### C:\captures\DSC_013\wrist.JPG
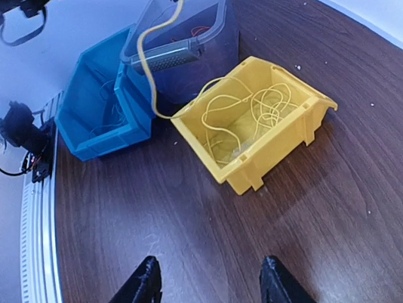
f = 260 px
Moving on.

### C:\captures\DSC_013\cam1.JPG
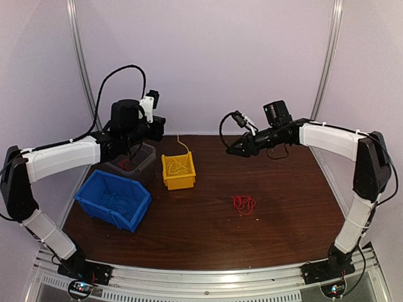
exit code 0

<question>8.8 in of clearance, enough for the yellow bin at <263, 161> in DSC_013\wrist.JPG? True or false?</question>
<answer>True</answer>
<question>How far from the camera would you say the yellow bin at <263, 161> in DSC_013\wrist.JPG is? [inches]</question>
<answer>Approx. 11.1 in</answer>
